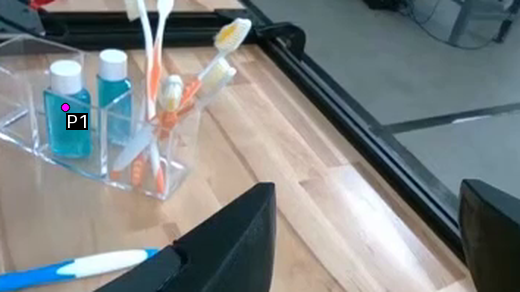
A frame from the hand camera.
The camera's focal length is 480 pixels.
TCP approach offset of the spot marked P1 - 0.275 m
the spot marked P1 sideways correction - 0.229 m to the left
